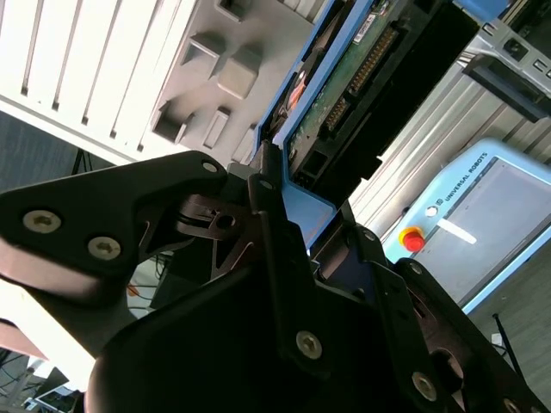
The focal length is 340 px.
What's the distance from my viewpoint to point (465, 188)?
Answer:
The depth is 46.5 centimetres.
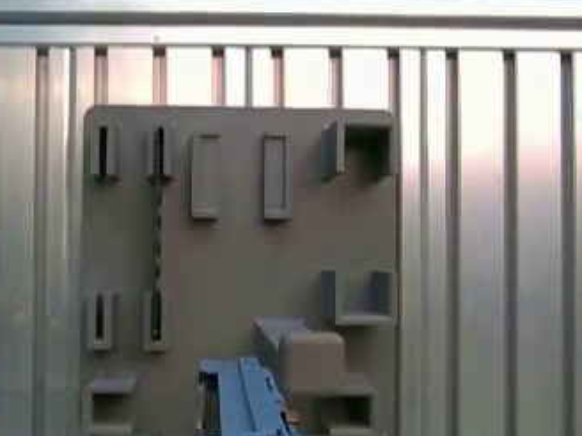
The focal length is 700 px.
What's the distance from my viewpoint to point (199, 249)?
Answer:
The depth is 45.7 centimetres.
